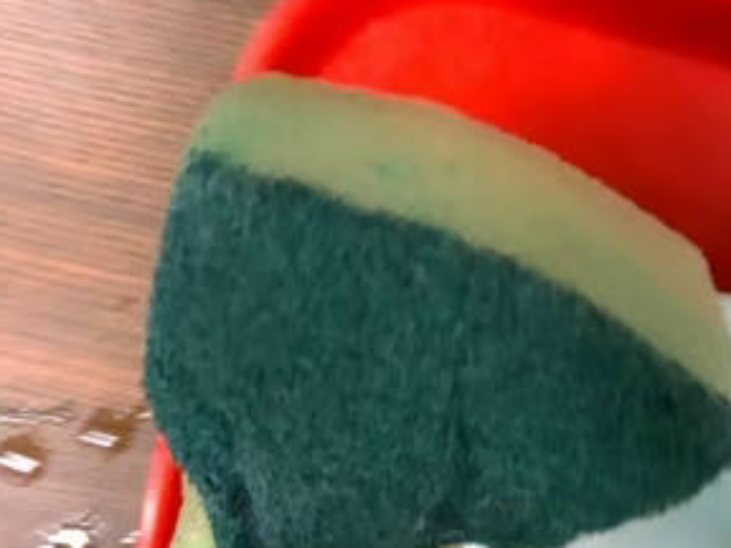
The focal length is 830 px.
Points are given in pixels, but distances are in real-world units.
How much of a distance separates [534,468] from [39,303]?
0.149 m

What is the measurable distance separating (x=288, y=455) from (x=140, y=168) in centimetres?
12.4

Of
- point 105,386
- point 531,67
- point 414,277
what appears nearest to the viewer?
point 414,277

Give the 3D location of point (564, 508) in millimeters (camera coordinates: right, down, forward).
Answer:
(20, 24, 84)

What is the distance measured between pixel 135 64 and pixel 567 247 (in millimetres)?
129

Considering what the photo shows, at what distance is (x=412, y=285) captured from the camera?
78mm

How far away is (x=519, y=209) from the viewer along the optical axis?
0.084m

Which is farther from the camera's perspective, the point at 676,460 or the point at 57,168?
the point at 57,168

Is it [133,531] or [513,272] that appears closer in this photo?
[513,272]

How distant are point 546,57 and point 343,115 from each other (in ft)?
0.337

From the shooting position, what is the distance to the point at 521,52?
17.6 cm

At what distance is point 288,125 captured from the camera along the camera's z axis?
84mm

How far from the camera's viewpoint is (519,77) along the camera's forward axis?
0.582ft

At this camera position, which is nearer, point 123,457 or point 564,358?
point 564,358

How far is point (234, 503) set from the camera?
0.081 metres

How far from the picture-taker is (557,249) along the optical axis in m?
0.083

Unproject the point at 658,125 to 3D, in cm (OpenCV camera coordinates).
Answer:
(6.3, -3.2, 17.9)

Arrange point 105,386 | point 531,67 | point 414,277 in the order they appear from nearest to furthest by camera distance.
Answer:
1. point 414,277
2. point 531,67
3. point 105,386

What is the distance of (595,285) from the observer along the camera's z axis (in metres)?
0.083

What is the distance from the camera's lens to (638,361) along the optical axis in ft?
0.267

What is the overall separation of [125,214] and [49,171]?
0.020 meters

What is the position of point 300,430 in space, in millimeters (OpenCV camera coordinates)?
(-6, 15, 79)

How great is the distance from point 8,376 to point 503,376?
0.159 meters
